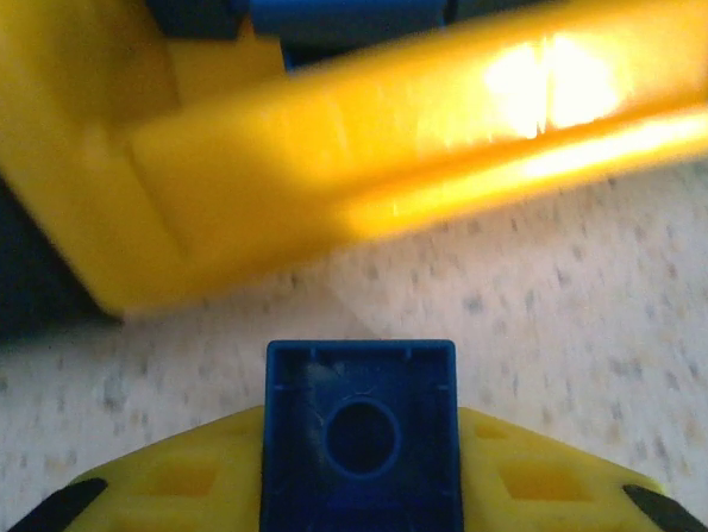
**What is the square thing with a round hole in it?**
It is a blue plastic block, like a toy brick.

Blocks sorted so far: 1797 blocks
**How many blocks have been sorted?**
So far, 1797 blocks have been sorted.

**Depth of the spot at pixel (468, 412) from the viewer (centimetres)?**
about 8.8 cm

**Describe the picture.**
A gripper with yellow fingers holds a blue plastic block over a speckled surface, next to a yellow bin with blue things in it.

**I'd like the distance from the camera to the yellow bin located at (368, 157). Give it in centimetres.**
about 6.9 cm

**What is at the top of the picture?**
A yellow plastic bin

